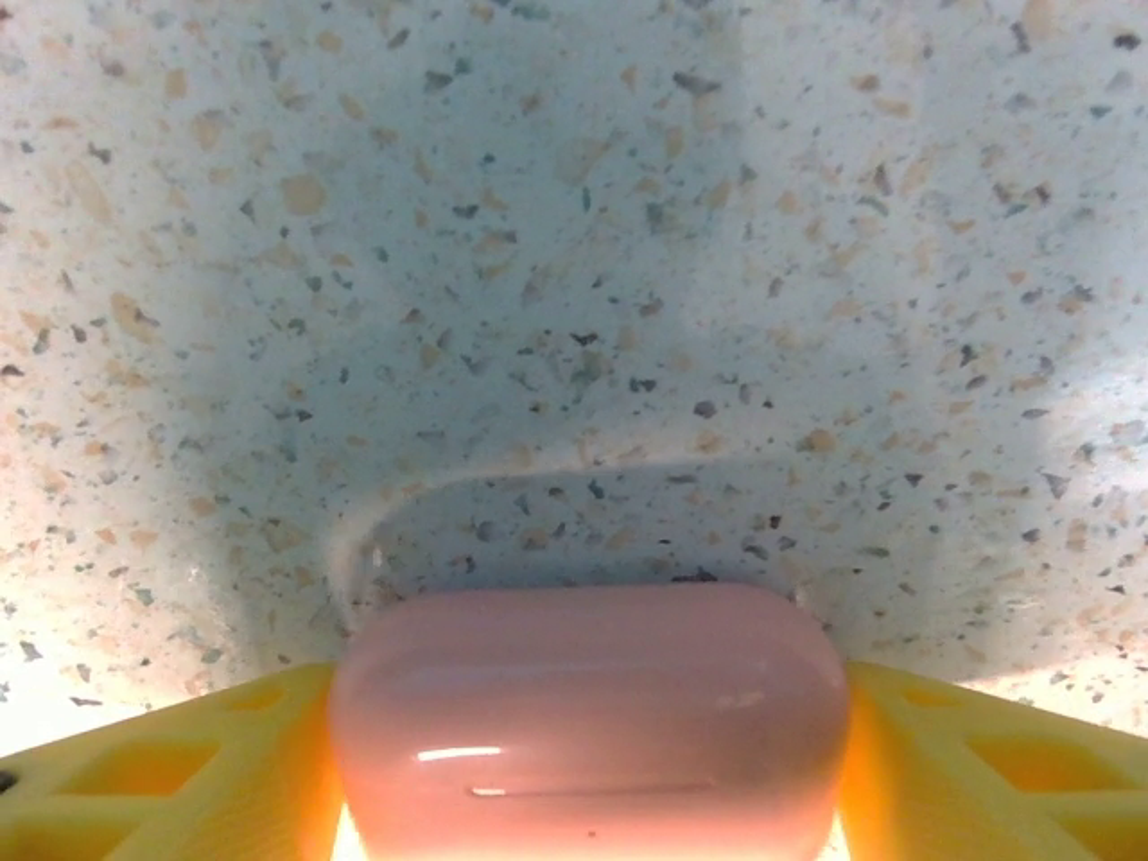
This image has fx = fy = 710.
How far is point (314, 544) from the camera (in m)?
0.087
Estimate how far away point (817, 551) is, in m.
0.087
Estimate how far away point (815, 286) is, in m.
0.074
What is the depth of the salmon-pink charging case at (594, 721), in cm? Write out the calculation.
Real size: about 5.8 cm
Opposite edges: (330, 721), (845, 721)
Size in the image = 845 - 330 = 515 px
Distance from the camera = focal length * real size / size in the image = 710 * 5.8 / 515 = 8.0 cm
